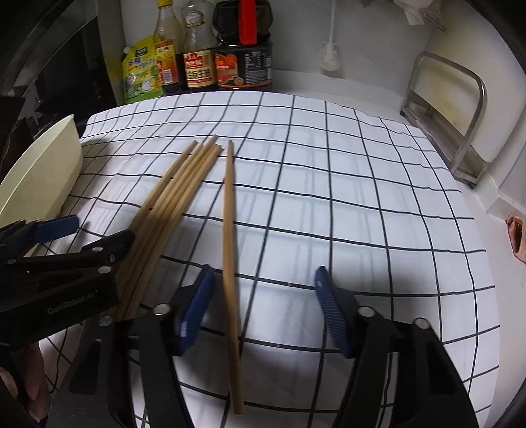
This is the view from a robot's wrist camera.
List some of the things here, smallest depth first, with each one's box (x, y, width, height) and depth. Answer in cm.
1. wooden chopstick: [223, 140, 20, 275]; 12.5 cm
2. wooden chopstick: [125, 144, 97, 175]; 15.5 cm
3. wooden chopstick: [129, 140, 69, 94]; 16.1 cm

